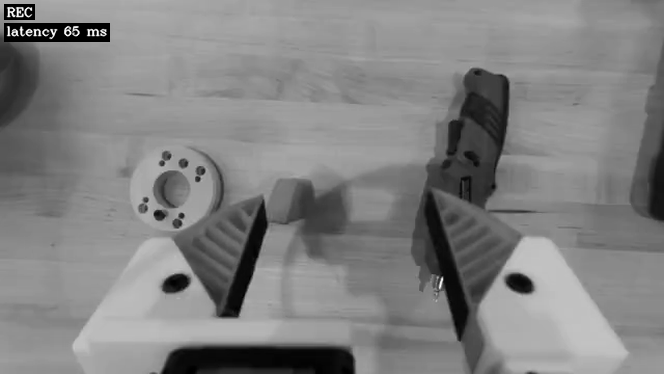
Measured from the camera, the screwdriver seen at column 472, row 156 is 360 mm away.
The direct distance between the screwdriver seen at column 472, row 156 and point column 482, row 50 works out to 125 mm.
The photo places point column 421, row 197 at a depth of 394 mm.
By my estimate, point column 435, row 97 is 399 mm from the camera.
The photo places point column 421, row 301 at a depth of 388 mm.
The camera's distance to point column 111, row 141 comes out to 406 mm.
